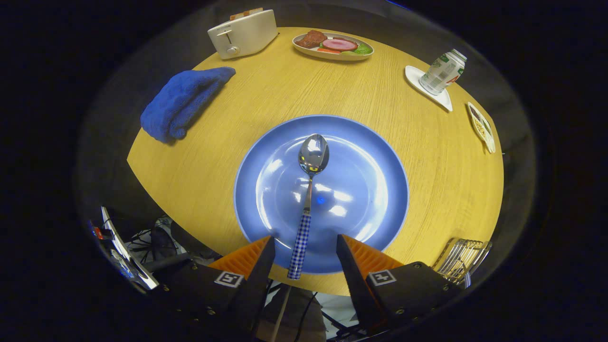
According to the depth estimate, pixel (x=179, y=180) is 0.196 m from the camera.
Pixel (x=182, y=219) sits 0.184 m from the camera.
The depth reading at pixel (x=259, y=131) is 0.208 m.
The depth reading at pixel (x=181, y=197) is 0.190 m.
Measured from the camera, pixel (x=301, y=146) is 0.186 m away.
